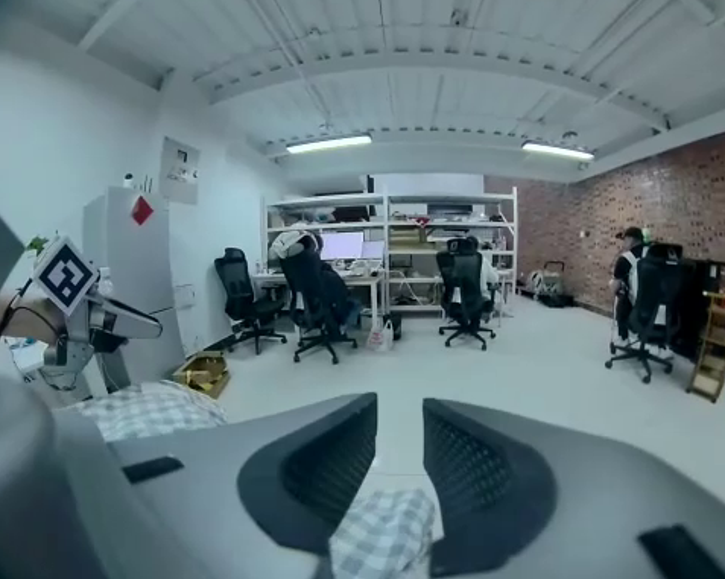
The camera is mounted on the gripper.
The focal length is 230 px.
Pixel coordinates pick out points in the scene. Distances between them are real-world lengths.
Can you estimate how far the spot at <420, 371> is from the spot at <541, 253>? Reply in plain English. -> Best guess: 4.68 m.
Can you estimate how far the spot at <224, 125> is from the spot at <421, 158>? Reply in plain English. -> Best guess: 2.91 m.
Can you estimate how far the spot at <538, 294> is from the spot at <357, 110>? Reply in plain English. -> Best guess: 4.47 m.
Work out how far the spot at <420, 371> is from the camera's viewpoint. Reply in plain English. -> 1.80 m from the camera.
The spot at <541, 253> or the spot at <608, 269>: which one is nearer the camera? Reply in plain English. -> The spot at <608, 269> is closest.
